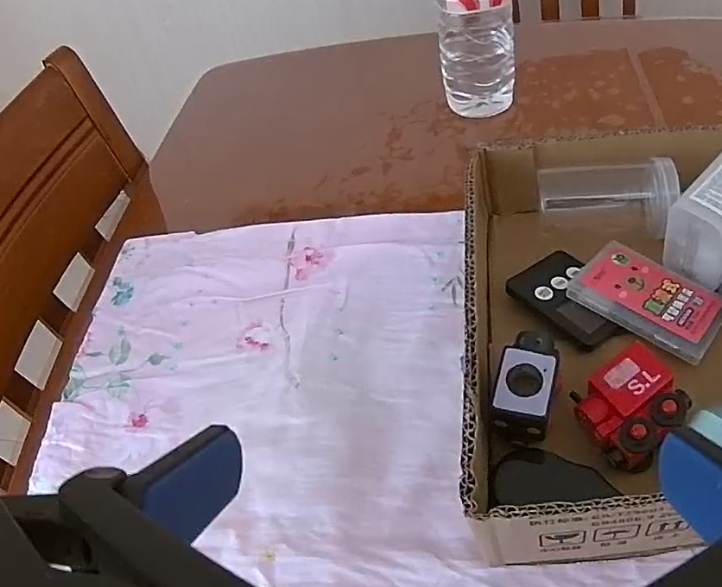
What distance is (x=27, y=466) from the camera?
16.01 inches

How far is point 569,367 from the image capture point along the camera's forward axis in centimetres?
33.9

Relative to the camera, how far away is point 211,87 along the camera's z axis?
2.262ft

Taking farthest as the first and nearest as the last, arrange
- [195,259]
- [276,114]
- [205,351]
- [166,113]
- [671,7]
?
[166,113] → [671,7] → [276,114] → [195,259] → [205,351]

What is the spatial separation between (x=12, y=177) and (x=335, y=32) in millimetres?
969

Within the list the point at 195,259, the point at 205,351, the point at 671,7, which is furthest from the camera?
the point at 671,7

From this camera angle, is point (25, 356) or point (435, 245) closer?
point (435, 245)

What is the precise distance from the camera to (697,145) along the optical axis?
369 mm

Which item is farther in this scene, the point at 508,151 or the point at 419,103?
the point at 419,103

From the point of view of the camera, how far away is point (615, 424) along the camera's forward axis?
0.287 metres

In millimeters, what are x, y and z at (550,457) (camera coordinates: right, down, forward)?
(91, 81, 298)

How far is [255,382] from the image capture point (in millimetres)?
404

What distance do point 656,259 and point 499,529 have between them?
22.0 centimetres

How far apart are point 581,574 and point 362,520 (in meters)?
0.117

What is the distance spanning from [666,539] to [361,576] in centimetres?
15.2

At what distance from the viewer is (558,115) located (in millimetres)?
520

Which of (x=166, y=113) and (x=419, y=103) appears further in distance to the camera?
(x=166, y=113)

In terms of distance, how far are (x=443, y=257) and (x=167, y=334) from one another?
203 millimetres

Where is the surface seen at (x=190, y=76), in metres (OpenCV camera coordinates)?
(-0.421, -0.513, 1.450)

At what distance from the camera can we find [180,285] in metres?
0.478

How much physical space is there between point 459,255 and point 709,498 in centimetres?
33.6

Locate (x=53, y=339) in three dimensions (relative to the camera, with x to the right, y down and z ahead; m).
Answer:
(-0.291, 0.044, 0.556)

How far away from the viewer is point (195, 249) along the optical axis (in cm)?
50.0
